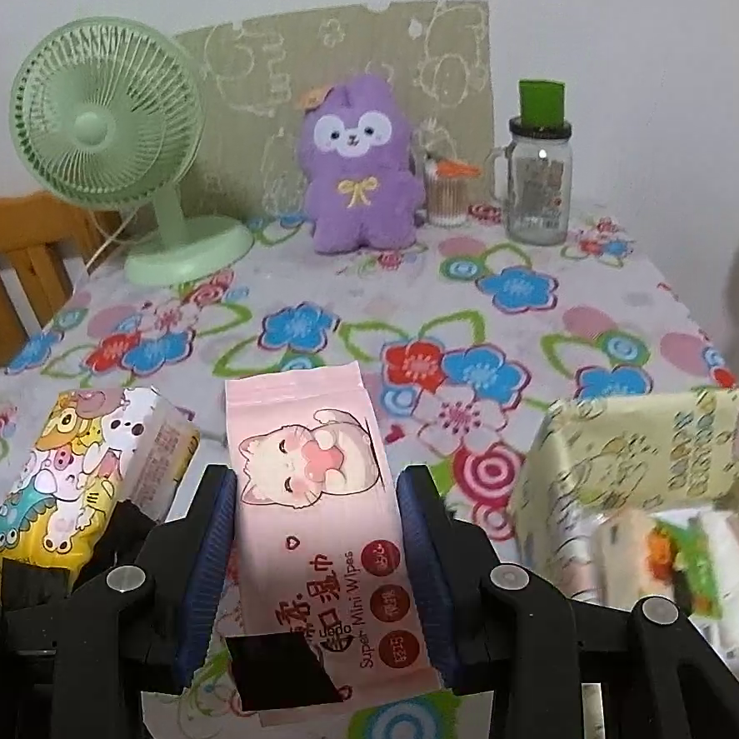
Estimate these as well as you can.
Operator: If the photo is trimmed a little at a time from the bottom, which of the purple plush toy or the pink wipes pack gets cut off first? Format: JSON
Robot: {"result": "the pink wipes pack"}
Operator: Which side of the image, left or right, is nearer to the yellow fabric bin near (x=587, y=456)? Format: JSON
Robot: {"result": "right"}
